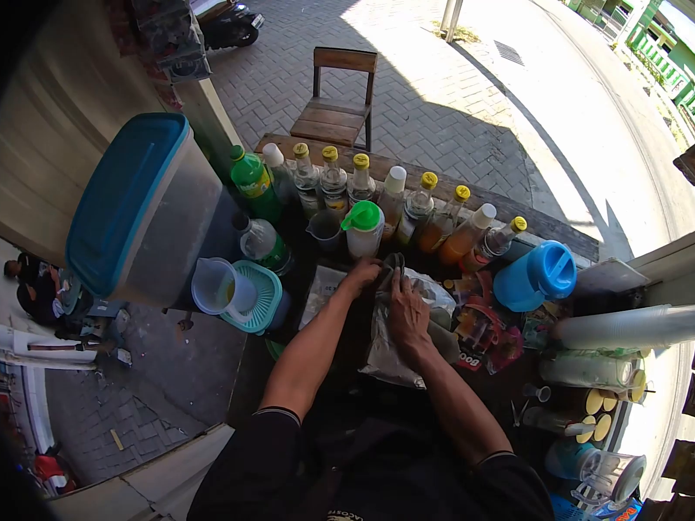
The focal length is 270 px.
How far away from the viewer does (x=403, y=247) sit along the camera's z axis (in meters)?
0.67

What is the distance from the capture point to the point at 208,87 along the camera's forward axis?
1.311 ft

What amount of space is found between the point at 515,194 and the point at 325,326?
191.3 cm

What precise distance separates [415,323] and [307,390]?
236 millimetres

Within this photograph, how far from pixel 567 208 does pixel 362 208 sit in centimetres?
214.3

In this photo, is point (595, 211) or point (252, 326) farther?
point (595, 211)

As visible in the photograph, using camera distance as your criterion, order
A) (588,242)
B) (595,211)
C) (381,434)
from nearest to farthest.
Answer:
1. (381,434)
2. (588,242)
3. (595,211)

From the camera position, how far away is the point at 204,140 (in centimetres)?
57.7

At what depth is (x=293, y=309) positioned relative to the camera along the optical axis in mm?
655

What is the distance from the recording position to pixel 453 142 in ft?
6.05

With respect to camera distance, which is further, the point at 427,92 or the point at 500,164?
the point at 427,92

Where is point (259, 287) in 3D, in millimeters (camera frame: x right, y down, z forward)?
(-179, 53, 522)

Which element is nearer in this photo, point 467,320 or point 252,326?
point 252,326

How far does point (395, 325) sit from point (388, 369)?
130mm

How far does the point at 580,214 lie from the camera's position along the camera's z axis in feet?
5.22

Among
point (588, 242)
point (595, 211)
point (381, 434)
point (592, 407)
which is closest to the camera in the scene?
point (381, 434)

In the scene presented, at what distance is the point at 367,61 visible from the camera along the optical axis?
36.73 inches

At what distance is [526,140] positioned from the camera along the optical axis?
186.0 cm

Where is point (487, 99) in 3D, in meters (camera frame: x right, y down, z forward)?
(1.296, -1.575, 1.980)

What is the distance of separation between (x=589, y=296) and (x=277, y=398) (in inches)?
32.20

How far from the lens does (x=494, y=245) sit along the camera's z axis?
1.591ft

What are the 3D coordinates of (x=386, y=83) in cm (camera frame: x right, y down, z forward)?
(30.8, -160.4, 201.5)

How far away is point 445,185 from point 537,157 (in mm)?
1969
